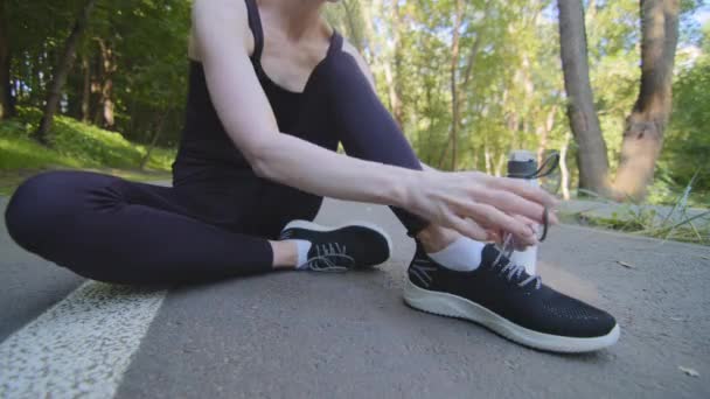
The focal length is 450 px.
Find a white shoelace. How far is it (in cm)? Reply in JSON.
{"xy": [512, 266], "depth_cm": 58.7}
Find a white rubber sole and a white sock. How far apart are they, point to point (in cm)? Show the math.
White rubber sole: at (500, 323), depth ≈ 55.6 cm
White sock: at (460, 254), depth ≈ 59.1 cm
Offset across the image ≈ 9.0 cm
Depth offset = 59.1 − 55.6 = 3.5 cm
Total distance = √(offset across the image² + depth offset²) = √(9.0² + 3.5²) = 9.7 cm
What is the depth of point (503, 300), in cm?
55.8
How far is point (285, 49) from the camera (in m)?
0.718
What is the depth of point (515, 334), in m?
0.538
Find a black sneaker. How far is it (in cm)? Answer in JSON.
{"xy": [509, 305], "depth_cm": 55.1}
